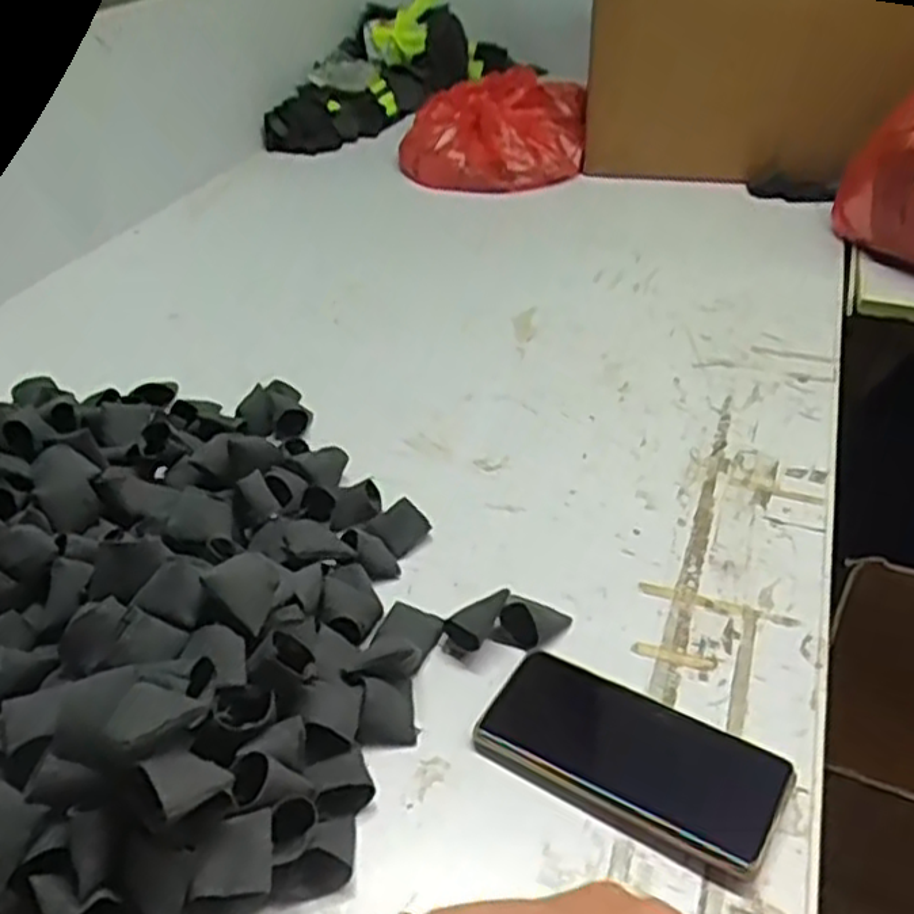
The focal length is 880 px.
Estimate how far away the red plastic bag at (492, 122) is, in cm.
125.9
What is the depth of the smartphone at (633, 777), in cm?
48.3
